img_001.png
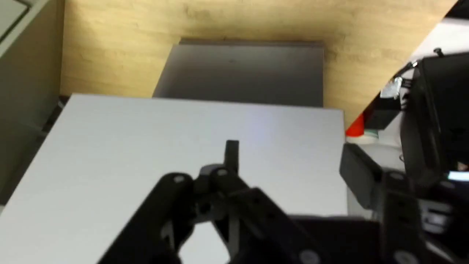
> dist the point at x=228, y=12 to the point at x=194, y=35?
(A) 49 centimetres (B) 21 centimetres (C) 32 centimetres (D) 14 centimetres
D
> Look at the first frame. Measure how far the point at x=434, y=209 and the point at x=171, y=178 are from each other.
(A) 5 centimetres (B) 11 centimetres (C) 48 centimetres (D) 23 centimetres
B
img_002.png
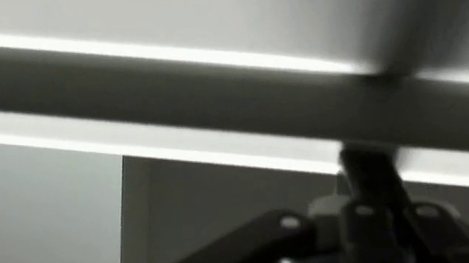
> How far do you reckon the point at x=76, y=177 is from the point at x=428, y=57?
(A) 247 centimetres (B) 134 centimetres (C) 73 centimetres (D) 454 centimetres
C
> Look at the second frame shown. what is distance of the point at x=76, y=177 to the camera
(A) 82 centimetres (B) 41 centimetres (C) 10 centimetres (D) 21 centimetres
A
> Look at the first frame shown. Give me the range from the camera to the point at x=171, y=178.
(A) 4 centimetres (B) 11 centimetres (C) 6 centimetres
B
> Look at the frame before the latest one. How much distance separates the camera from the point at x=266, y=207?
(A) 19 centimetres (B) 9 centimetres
B
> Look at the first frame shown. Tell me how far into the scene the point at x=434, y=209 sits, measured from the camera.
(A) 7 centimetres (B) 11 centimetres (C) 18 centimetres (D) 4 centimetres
B
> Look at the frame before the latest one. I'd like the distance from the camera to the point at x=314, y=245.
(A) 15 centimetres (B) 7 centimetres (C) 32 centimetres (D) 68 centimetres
B
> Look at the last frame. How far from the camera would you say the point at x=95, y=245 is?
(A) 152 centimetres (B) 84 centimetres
B
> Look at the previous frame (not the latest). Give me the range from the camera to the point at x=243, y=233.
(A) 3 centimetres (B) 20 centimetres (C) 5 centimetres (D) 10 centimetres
D
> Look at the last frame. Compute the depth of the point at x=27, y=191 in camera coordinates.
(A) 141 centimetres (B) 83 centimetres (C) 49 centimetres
B
